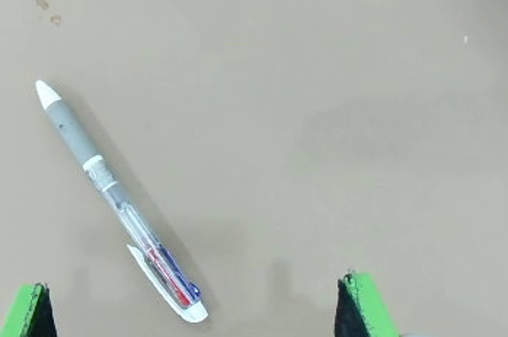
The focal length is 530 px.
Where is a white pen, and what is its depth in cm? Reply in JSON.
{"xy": [120, 202], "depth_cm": 24.4}
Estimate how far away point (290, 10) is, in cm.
24.9
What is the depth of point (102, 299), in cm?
24.7
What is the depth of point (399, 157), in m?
0.234
